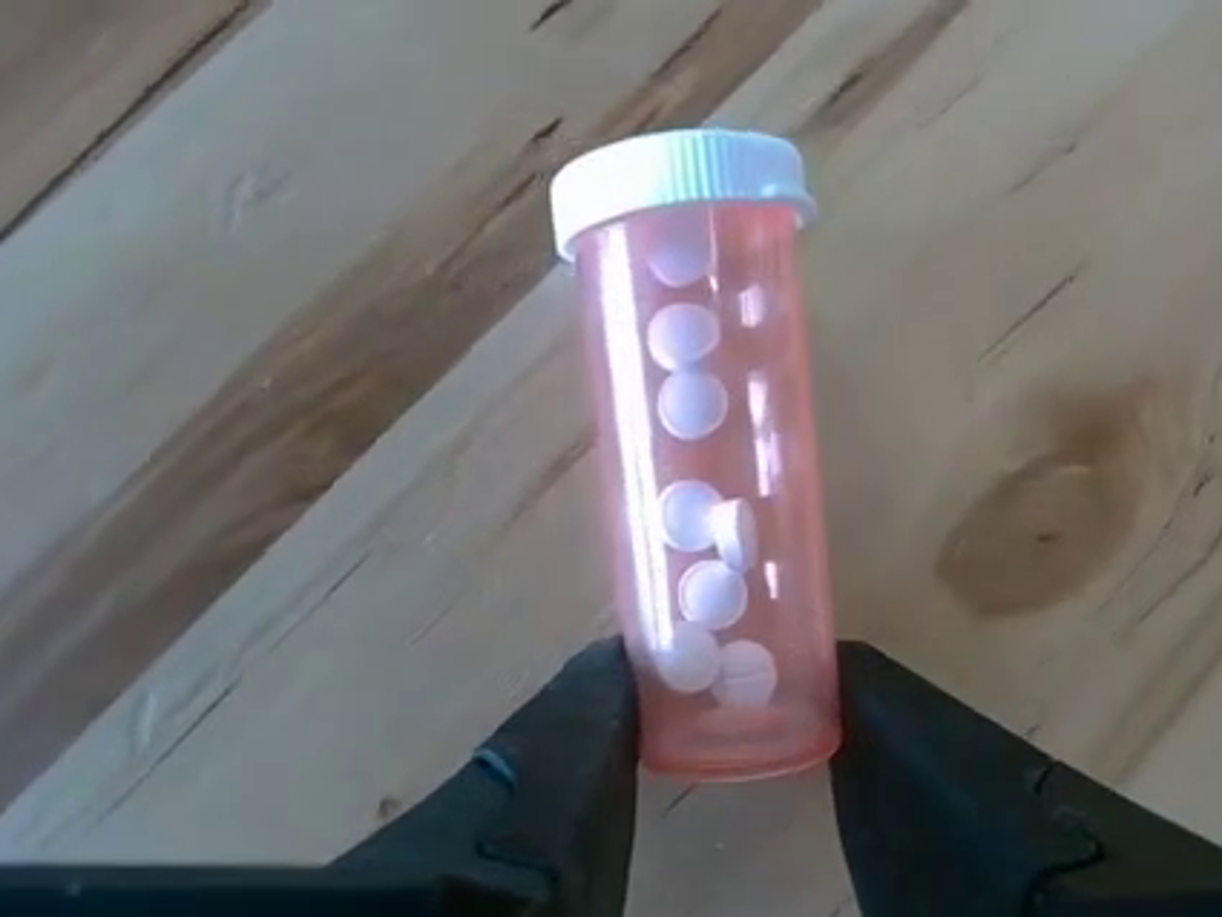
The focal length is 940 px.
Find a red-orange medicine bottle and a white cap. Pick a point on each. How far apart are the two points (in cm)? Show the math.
Red-orange medicine bottle: at (711, 432), depth ≈ 9.2 cm
White cap: at (682, 191), depth ≈ 8.9 cm
Difference across the image ≈ 2.3 cm
Depth difference = 9.2 - 8.9 = 0.3 cm
Distance = sqrt(difference across the image^2 + depth difference^2) = sqrt(2.3^2 + 0.3^2) = 2.3 cm
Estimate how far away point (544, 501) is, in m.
0.110
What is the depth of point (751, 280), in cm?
9.3
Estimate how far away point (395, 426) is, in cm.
10.8
